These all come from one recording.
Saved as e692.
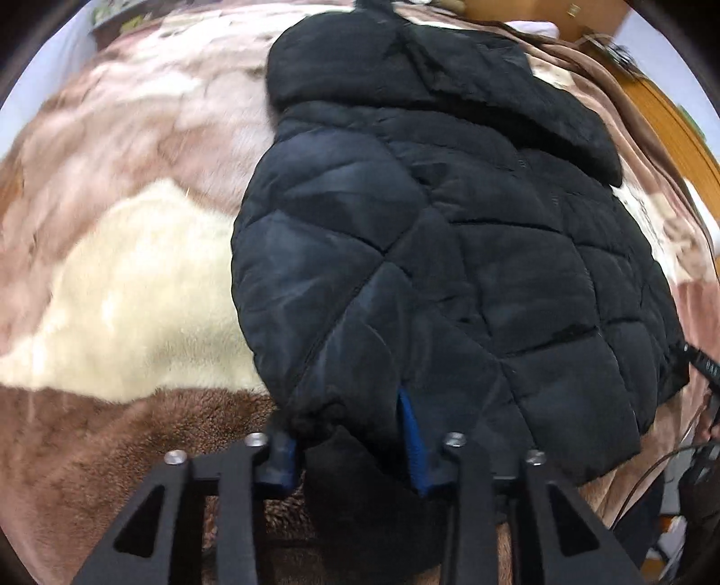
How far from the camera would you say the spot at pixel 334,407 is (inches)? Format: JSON {"estimate_in": 3.8}
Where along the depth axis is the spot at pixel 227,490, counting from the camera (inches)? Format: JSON {"estimate_in": 2.1}
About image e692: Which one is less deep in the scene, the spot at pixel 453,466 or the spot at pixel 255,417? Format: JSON {"estimate": "spot at pixel 453,466"}
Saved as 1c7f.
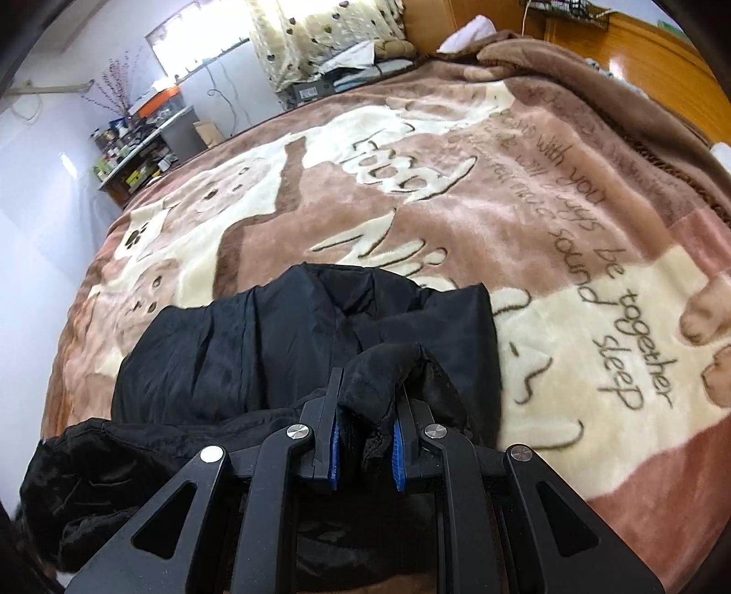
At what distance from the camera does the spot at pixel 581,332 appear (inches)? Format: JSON {"estimate_in": 9.1}
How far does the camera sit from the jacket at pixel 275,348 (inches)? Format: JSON {"estimate_in": 9.3}
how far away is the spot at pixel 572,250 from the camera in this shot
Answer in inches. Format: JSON {"estimate_in": 10.5}
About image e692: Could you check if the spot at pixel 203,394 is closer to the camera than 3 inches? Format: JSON {"estimate": false}
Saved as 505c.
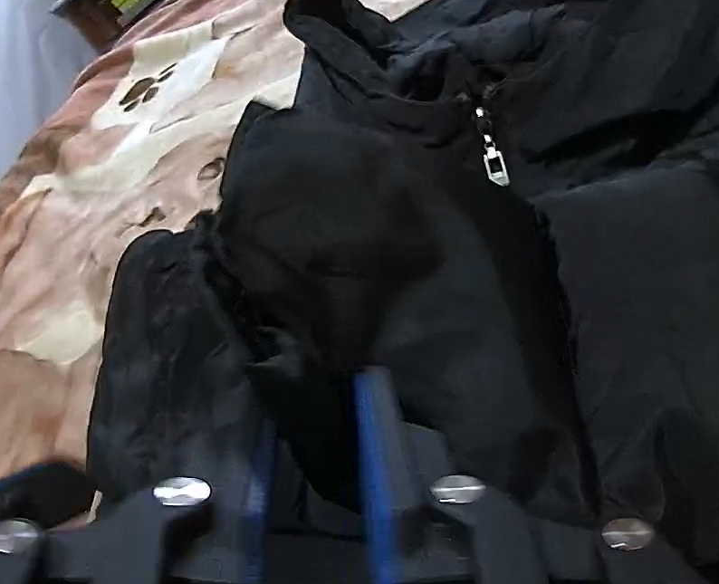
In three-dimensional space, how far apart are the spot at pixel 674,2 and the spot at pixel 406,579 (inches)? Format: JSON {"estimate_in": 11.4}
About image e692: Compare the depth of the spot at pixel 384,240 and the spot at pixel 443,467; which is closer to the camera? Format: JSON {"estimate": "spot at pixel 443,467"}
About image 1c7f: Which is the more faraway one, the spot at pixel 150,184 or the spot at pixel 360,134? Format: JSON {"estimate": "spot at pixel 150,184"}
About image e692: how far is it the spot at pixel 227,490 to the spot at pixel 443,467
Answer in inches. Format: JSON {"estimate_in": 2.4}
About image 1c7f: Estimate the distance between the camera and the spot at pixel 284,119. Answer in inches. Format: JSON {"estimate_in": 32.3}
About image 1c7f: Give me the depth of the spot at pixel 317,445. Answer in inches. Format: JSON {"estimate_in": 2.9}
